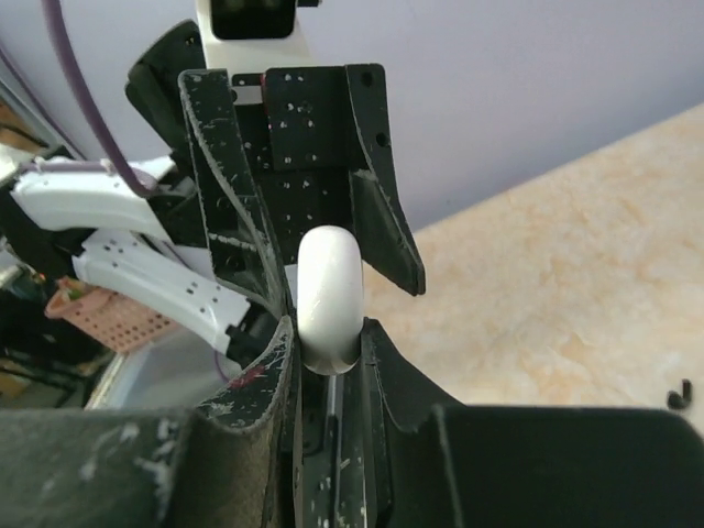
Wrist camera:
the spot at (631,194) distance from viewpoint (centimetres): 54
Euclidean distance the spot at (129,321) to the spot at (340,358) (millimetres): 901
